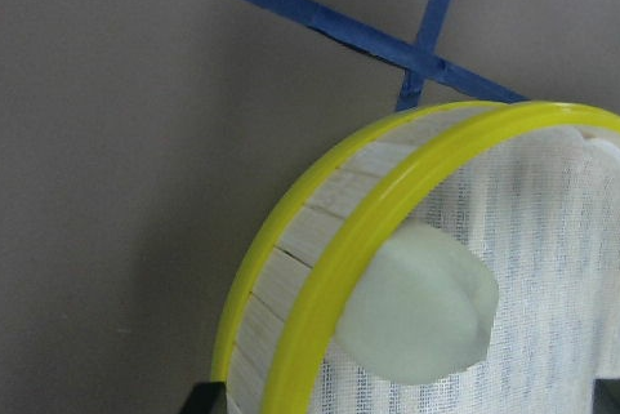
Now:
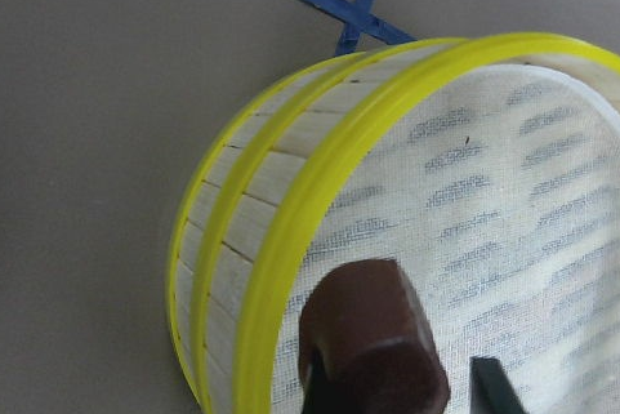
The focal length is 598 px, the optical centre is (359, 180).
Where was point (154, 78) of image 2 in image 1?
[179, 164]
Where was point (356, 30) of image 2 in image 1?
[419, 78]
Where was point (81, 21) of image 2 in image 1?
[85, 103]
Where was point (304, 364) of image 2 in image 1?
on the gripper
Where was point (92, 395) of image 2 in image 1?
out of view
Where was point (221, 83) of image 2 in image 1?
[261, 160]
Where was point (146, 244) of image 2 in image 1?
[180, 366]
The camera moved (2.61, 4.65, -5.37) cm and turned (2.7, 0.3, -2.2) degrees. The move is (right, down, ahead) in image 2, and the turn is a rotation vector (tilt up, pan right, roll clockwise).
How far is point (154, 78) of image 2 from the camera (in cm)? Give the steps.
In image 1: (179, 164)
Lens distortion: small
With the camera's turn undone = (179, 164) rotated by (-2.7, -0.3, 2.2) degrees = (176, 185)
Parallax in y = 185 - 78 = 107 px
Pixels from centre = 185 - 180 = 5 px
Depth = (focal length * move down - pixels from centre * move ahead) / parallax = (598 * 4.65 - 5 * (-5.37)) / 107 = (2780.7 - (-26.85)) / 107 = 2807.55 / 107 = 26.2 cm
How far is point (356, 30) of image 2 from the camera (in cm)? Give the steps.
In image 1: (419, 78)
Lens distortion: small
With the camera's turn undone = (419, 78) rotated by (-2.7, -0.3, 2.2) degrees = (419, 109)
Parallax in y = 109 - 30 = 79 px
Pixels from centre = 109 - 180 = -71 px
Depth = (focal length * move down - pixels from centre * move ahead) / parallax = (598 * 4.65 - (-71) * (-5.37)) / 79 = (2780.7 - 381.27) / 79 = 2399.43 / 79 = 30.4 cm
